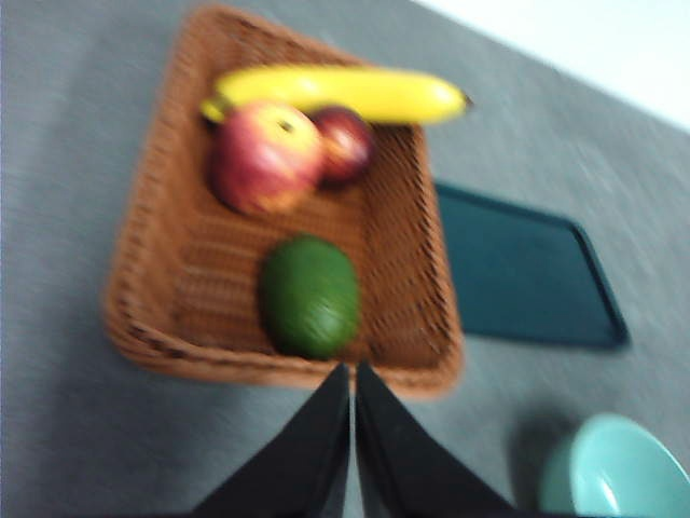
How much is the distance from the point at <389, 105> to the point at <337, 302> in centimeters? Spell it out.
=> Eighteen centimetres.
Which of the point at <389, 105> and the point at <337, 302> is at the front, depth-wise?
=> The point at <337, 302>.
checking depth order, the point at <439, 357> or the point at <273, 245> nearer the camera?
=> The point at <439, 357>.
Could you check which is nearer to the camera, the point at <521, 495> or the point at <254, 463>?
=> The point at <254, 463>.
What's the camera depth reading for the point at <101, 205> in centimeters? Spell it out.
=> Thirty-one centimetres.
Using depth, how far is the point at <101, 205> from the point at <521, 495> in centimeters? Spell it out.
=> Thirty-three centimetres.
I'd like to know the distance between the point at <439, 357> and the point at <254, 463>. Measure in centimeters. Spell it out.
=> Twenty-three centimetres.
